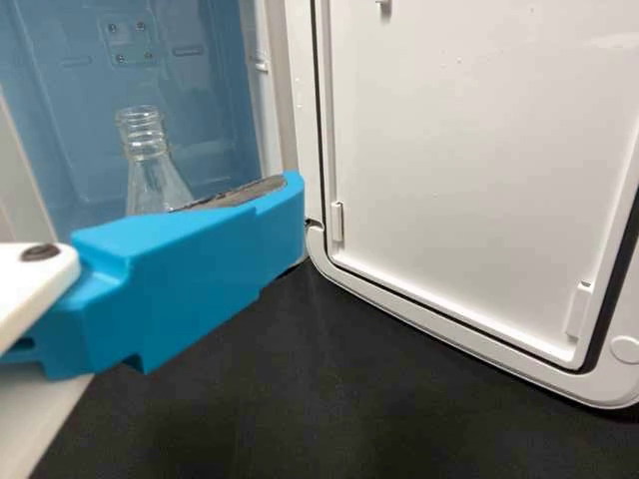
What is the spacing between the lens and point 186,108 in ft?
1.69

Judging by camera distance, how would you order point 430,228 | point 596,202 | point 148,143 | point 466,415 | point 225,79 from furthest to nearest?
point 225,79
point 148,143
point 430,228
point 466,415
point 596,202

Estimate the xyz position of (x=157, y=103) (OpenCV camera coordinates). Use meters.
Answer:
(-0.182, -0.158, 0.503)

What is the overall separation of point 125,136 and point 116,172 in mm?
215

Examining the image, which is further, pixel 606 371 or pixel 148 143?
pixel 148 143

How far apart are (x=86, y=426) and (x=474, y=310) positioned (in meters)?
0.27

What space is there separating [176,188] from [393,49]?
7.89 inches

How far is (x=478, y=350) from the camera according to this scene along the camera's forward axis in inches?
11.64

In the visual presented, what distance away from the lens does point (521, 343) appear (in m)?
0.27

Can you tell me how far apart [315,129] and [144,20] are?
0.27 meters

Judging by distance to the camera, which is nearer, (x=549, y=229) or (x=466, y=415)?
(x=549, y=229)

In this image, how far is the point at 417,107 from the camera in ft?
0.89

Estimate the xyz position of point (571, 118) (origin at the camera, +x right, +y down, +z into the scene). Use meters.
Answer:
(0.123, -0.059, 0.212)

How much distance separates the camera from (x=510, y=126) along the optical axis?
0.766ft

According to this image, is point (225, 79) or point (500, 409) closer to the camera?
point (500, 409)

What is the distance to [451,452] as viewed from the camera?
247 mm

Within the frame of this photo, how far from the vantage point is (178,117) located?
1.692 ft

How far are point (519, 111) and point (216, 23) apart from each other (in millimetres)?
377

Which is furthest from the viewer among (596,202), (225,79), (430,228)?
(225,79)

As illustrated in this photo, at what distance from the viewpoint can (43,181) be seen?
1.528 ft

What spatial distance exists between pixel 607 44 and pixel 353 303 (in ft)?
0.81

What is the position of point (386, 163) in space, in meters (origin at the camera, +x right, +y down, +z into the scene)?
(0.050, -0.054, 0.304)

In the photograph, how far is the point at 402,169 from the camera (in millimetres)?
295
